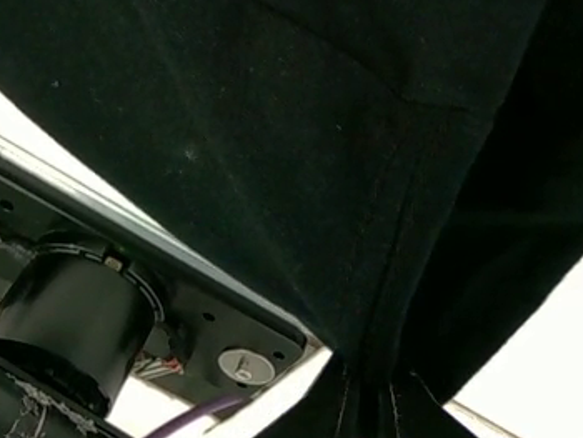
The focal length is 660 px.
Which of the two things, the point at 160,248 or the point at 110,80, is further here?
the point at 160,248

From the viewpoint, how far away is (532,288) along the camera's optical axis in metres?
0.17

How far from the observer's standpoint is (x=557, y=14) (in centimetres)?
17.1

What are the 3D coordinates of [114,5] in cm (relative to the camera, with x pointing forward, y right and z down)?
(21.1, -5.3, -6.4)

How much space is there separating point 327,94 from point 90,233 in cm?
14.1

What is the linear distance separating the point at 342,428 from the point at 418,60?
12.1 centimetres

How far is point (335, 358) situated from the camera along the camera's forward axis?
0.411 ft

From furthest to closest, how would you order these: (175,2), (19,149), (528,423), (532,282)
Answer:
(528,423), (19,149), (175,2), (532,282)

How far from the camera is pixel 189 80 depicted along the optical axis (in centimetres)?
20.8

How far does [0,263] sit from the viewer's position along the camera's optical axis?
323mm

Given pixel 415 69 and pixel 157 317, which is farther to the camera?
pixel 157 317

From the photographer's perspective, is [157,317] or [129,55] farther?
[157,317]

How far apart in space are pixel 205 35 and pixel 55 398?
0.14 meters

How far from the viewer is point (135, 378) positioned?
1.282ft

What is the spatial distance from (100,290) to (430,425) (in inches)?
8.42

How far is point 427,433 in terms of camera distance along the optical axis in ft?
0.29

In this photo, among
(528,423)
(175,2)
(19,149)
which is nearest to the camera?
(175,2)

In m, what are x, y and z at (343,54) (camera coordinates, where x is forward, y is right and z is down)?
(0.194, 0.016, -0.048)

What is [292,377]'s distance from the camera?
117mm

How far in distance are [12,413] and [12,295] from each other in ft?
0.24

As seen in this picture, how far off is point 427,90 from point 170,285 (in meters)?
0.16

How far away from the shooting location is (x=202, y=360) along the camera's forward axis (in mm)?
339

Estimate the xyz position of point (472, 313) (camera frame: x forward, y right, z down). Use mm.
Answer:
(161, 46, 24)
